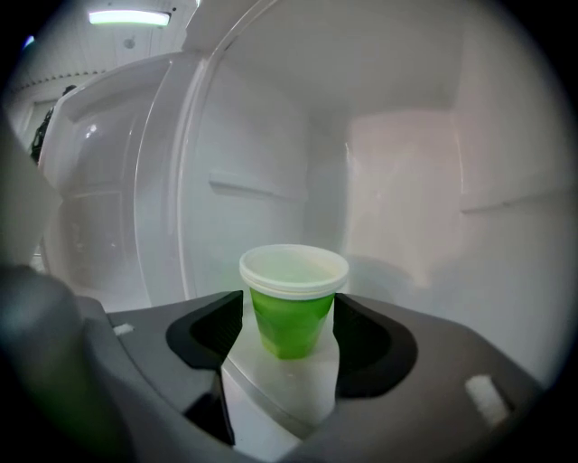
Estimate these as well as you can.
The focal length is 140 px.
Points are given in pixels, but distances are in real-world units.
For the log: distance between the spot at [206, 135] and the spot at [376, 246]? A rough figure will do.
21 cm

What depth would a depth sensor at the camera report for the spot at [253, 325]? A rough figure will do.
12 cm

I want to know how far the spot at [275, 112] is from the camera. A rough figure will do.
14 cm

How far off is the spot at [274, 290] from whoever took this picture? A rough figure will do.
6 cm

